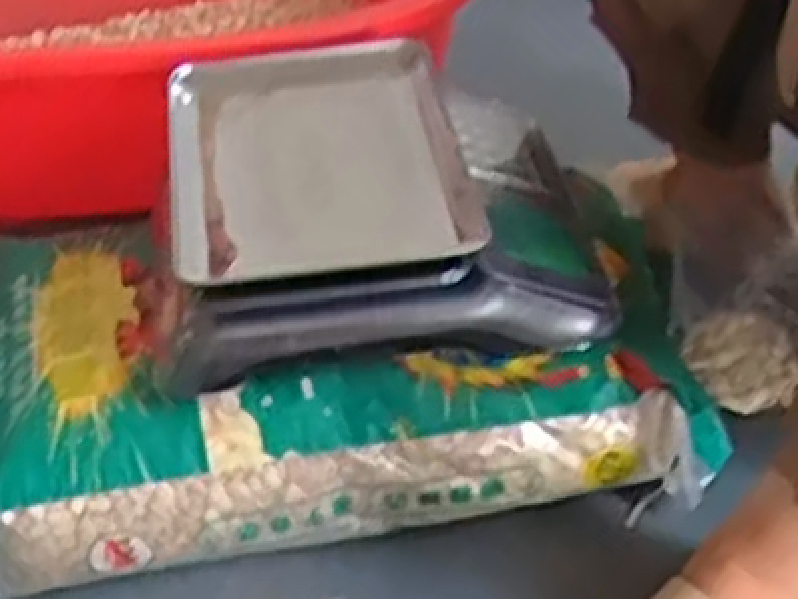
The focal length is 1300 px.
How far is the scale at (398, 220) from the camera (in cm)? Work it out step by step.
Endpoints: (140, 299), (618, 299)
Actual size ≈ 39.8 cm
Size in the image = 618 - 140 = 478 px
Depth = focal length × actual size / size in the image = 1300 × 39.8 / 478 = 108.2 cm
